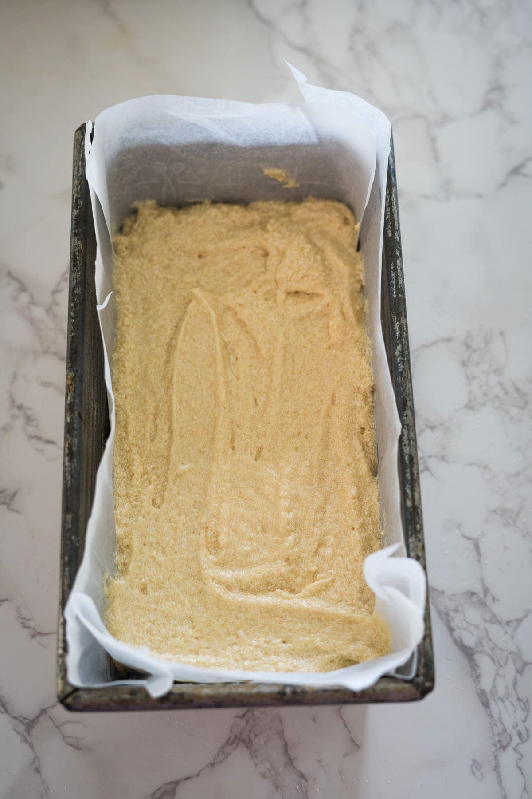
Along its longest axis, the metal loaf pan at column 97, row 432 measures 216 millimeters.
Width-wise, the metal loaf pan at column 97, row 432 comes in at 128 millimeters.
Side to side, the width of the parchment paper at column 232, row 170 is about 115 millimeters.
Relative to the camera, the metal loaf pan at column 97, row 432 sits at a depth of 455 millimeters.
